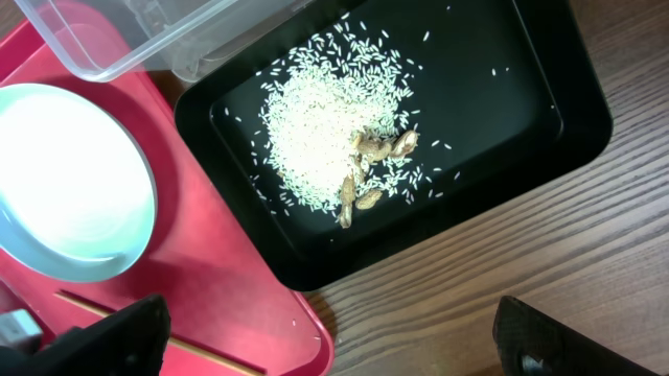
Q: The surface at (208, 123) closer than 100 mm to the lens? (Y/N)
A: N.
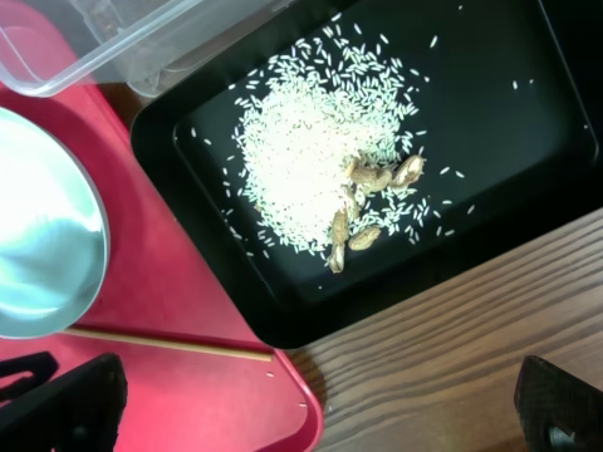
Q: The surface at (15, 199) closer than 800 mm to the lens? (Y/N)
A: Y.
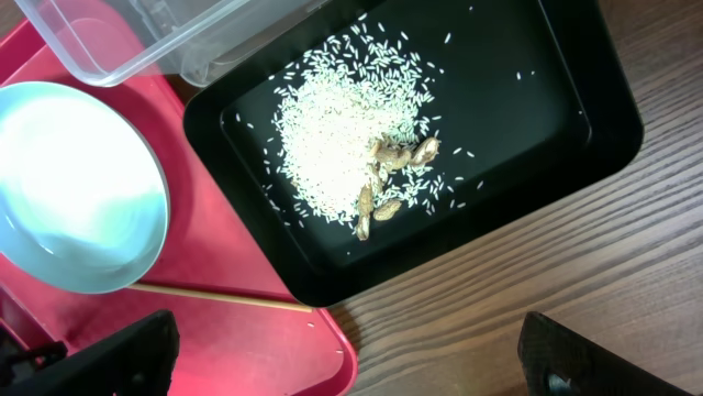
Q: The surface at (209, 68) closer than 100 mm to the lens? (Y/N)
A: N.
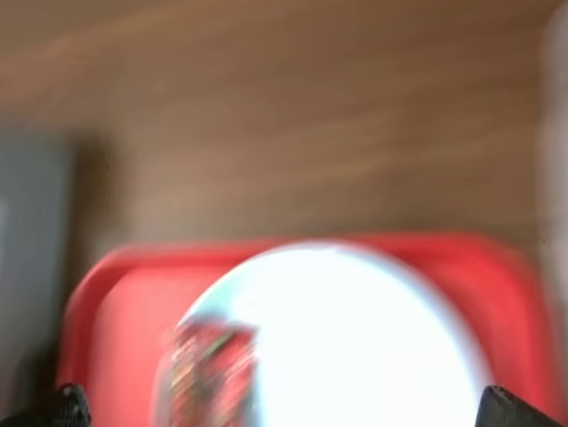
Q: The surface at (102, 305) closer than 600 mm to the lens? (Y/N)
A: Y.
